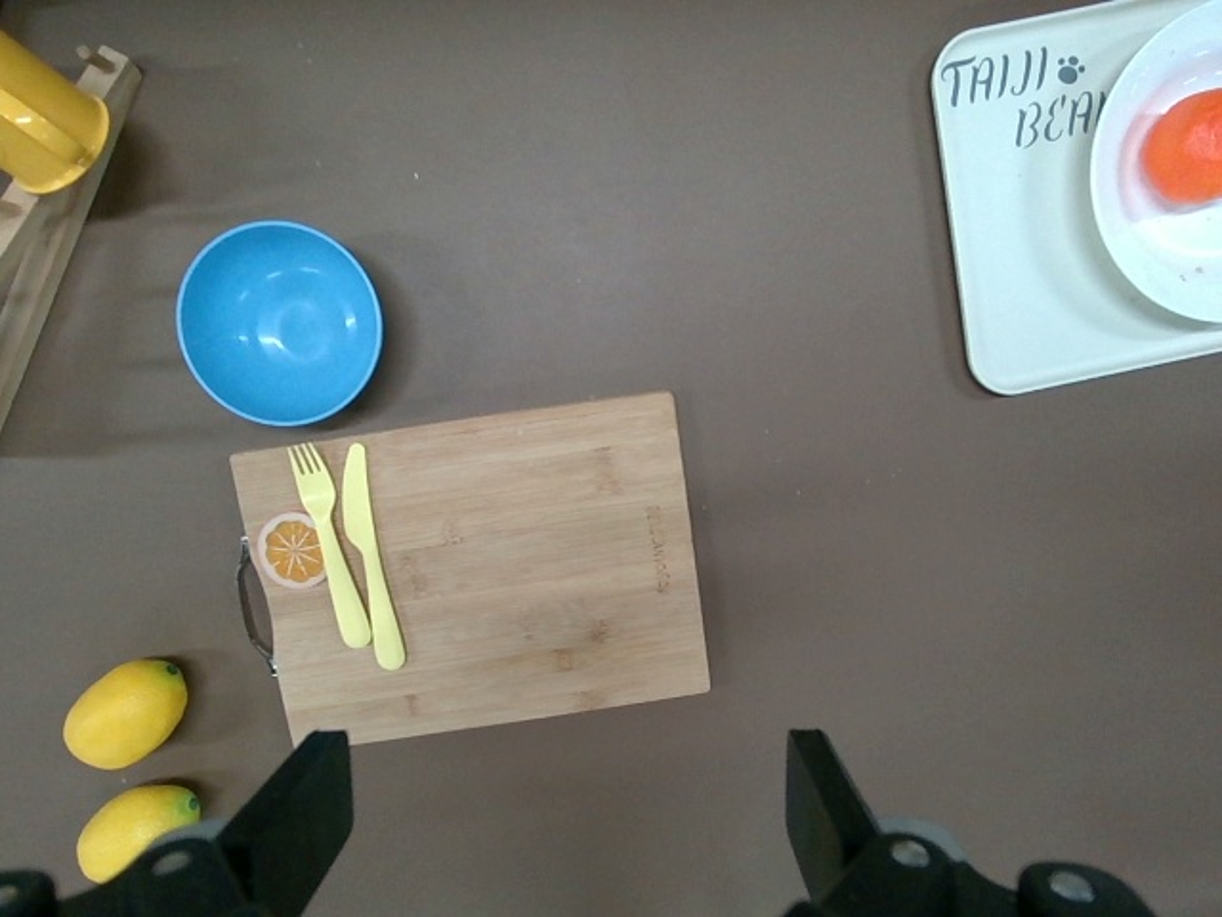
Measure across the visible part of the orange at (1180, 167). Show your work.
Actual size ≈ 7.3 cm
Edge pixels: (1180, 100), (1180, 205)
Apparent size = 205 - 100 = 105 px
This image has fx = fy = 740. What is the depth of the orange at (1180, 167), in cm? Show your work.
Distance = focal length · actual size / apparent size = 740 · 7.3 / 105 = 51.4 cm
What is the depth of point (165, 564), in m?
0.563
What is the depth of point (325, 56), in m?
0.519
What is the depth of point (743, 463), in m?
0.571
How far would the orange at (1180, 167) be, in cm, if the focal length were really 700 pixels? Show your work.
Distance = focal length · actual size / apparent size = 700 · 7.3 / 105 = 48.7 cm
